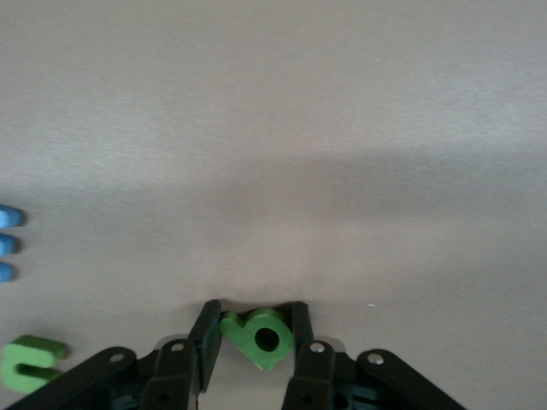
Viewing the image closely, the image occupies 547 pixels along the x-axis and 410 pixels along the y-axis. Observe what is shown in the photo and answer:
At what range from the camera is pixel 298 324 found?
13.8 cm

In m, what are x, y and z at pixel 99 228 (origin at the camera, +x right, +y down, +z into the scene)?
(-0.082, 0.009, 0.152)

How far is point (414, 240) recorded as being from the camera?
150 millimetres

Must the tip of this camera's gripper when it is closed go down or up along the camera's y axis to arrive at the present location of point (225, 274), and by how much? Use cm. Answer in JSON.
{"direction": "up", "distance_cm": 3.2}

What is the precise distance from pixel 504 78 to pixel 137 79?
0.160 metres

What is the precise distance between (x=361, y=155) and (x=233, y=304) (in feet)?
0.294

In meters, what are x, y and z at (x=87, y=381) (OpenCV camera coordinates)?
(-0.056, 0.051, 0.097)

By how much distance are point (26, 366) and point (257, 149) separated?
0.498 ft

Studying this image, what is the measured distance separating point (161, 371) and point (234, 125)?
9.9cm

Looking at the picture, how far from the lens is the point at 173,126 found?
14.7cm

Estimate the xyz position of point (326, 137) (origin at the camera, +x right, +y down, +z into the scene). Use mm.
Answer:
(22, -31, 146)

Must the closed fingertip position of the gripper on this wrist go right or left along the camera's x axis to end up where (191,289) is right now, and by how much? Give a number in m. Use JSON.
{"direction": "left", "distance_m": 0.029}

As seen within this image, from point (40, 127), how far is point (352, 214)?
0.146 m

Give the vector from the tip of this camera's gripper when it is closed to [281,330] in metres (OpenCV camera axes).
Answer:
(0.013, -0.009, -0.019)

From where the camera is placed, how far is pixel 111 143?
148mm

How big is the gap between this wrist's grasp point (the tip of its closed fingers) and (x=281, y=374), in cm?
2.3

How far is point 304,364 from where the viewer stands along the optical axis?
10.7 centimetres

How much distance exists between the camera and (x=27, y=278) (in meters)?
0.156

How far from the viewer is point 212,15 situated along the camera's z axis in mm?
141

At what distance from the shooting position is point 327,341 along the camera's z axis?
15.6cm

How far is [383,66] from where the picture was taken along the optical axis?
142 mm

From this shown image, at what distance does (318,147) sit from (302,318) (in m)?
0.075
